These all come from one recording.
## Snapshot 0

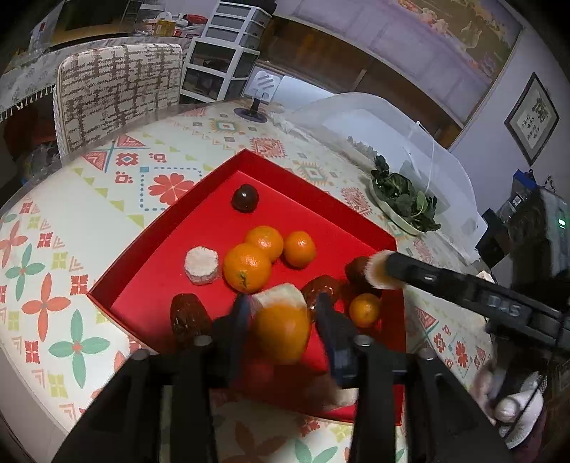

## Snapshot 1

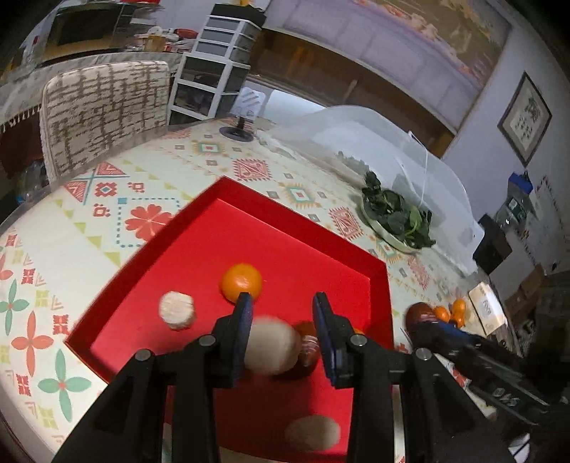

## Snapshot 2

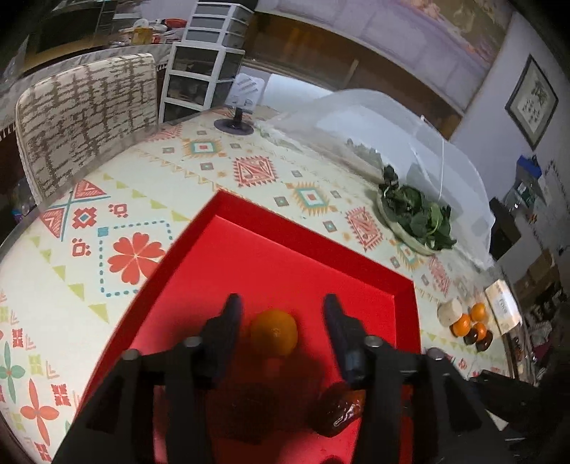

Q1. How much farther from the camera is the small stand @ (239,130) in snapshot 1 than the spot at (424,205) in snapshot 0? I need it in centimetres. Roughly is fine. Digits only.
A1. 7

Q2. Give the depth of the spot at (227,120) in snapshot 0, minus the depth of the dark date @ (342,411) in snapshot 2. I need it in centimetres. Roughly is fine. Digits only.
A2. 27

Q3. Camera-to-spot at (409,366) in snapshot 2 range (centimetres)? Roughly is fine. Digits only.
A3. 7

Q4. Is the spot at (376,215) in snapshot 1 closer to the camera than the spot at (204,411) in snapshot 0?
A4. No.

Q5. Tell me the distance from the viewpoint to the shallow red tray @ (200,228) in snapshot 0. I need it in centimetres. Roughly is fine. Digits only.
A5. 19

